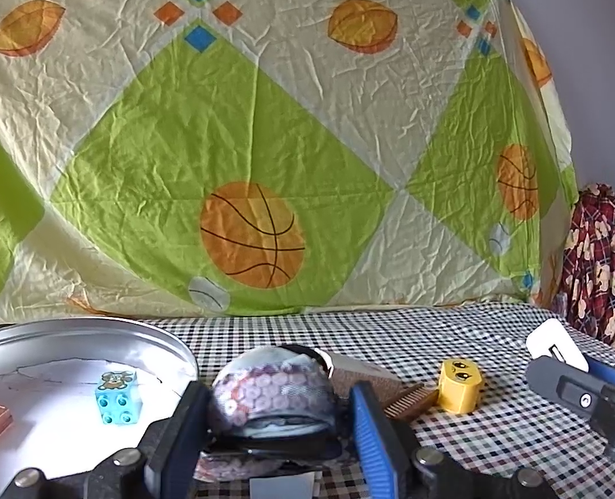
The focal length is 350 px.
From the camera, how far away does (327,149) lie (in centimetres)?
51.7

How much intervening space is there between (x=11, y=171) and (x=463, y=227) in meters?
0.77

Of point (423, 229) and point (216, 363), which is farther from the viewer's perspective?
point (423, 229)

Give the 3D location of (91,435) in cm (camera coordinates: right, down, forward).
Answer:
(-16.5, 13.7, 20.3)

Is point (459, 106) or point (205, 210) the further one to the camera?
point (459, 106)

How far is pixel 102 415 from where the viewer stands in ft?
0.70

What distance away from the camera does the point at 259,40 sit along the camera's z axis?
1.533 feet

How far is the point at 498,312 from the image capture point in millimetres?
562

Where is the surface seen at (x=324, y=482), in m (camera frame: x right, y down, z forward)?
(0.014, 0.149, 0.192)

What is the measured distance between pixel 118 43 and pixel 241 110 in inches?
8.84

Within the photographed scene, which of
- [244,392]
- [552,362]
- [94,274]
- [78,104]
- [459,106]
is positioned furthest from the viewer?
[459,106]

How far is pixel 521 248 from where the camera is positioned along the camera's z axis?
641 mm

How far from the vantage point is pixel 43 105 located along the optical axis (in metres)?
0.38

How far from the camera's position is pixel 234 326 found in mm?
487

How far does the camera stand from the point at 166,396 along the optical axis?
0.889ft

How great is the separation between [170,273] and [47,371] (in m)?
0.24

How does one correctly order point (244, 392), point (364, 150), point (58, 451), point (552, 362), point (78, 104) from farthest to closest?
point (364, 150)
point (78, 104)
point (58, 451)
point (552, 362)
point (244, 392)

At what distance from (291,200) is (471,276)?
1.221 feet

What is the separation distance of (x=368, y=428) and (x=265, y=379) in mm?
35

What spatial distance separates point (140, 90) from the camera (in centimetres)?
42.5

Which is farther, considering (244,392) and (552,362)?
(552,362)

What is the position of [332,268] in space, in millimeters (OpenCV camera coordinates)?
(38, 29, 546)

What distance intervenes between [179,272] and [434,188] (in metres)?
0.44
